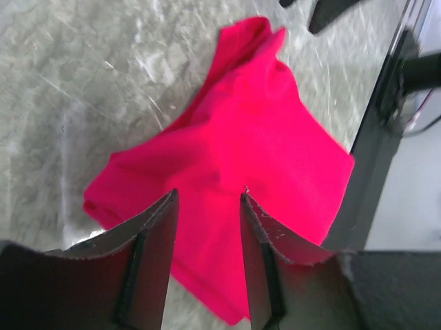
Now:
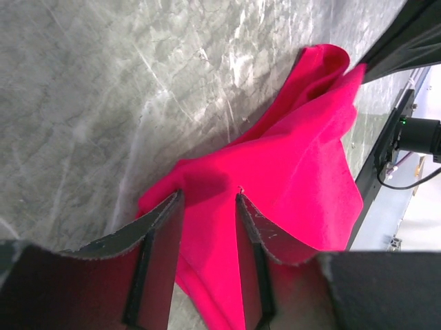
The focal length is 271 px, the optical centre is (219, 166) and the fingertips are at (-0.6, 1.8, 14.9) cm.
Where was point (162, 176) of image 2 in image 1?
[100, 170]
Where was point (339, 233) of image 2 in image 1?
[327, 196]
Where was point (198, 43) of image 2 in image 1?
[100, 57]
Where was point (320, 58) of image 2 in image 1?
[243, 33]
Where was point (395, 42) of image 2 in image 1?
out of view
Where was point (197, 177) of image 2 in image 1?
[136, 165]
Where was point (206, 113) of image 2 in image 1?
[128, 111]
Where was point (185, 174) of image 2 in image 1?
[121, 165]
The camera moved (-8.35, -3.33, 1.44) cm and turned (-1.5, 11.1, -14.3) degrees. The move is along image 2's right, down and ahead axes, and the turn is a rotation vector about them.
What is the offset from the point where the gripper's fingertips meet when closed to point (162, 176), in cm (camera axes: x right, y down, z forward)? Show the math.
In image 1: (100, 170)
Lens distortion: small
With the camera's turn undone = (100, 170) rotated by (1.5, -11.1, 14.3) degrees = (35, 123)
Shift in x = 35 - 162 = -127 px
Pixels from centre = 35 - 219 = -184 px
Depth = (focal length * move right - pixels from centre * move ahead) / shift = (271 * (-8.35) - (-184) * 1.44) / (-127) = (-2262.85 - (-264.96)) / (-127) = -1997.89 / (-127) = 15.7 cm
Right of the camera = (x - centre x) * depth / focal length = (162 - 219) * 15.7 / 271 = -3.3 cm
Down from the camera = (y - centre y) * depth / focal length = (176 - 166) * 15.7 / 271 = 0.6 cm
From the fingertips = (right, down, depth) - fingertips = (-3.3, 0.6, 15.7) - (-0.6, 1.8, 14.9) = (-2.7, -1.2, 0.8) cm
Between the fingers? maybe
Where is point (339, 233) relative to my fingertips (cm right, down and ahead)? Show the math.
In image 1: (327, 196)
Lens distortion: small
With the camera's turn undone = (327, 196) rotated by (1.5, -11.1, 14.3) degrees = (261, 206)
Shift in x = 261 - 339 = -78 px
Pixels from centre = 261 - 219 = 42 px
Depth = (focal length * move right - pixels from centre * move ahead) / shift = (271 * (-8.35) - 42 * 1.44) / (-78) = (-2262.85 - 60.48) / (-78) = -2323.33 / (-78) = 29.8 cm
Right of the camera ~ 13.3 cm
Down from the camera ~ 7.4 cm
From the fingertips = (right, down, depth) - fingertips = (13.3, 7.4, 29.8) - (-0.6, 1.8, 14.9) = (13.9, 5.6, 14.9) cm
Between the fingers? no
